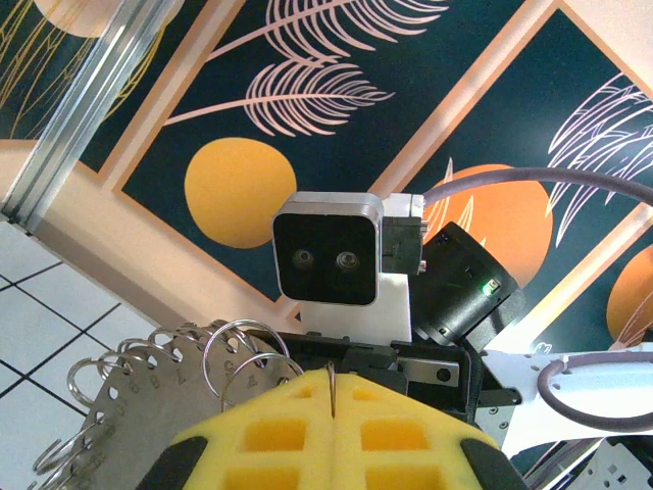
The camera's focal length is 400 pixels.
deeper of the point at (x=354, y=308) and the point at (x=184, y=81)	The point at (x=184, y=81).
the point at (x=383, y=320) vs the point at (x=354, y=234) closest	The point at (x=354, y=234).
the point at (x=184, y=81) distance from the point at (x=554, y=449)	91 cm.
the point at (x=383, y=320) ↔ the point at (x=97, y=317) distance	49 cm.
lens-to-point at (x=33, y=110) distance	53 cm.
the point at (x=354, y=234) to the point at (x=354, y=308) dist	4 cm.
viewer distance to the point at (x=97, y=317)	54 cm.
